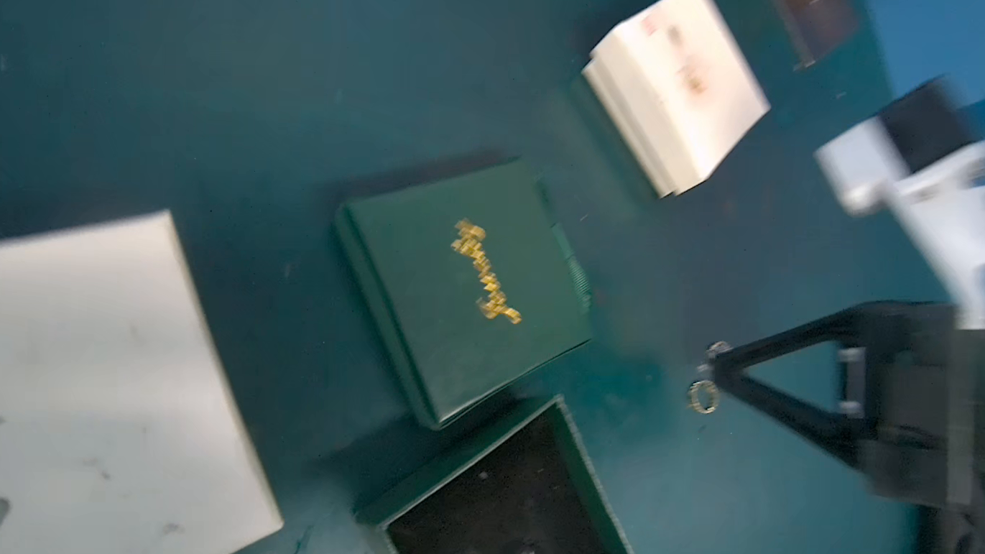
farther item, the larger white flat box vs the lid:
lid
breadth of the lid (cm):
8.6
spatial distance the larger white flat box near (50, 433) to the lid near (462, 284) (cm):
11.3
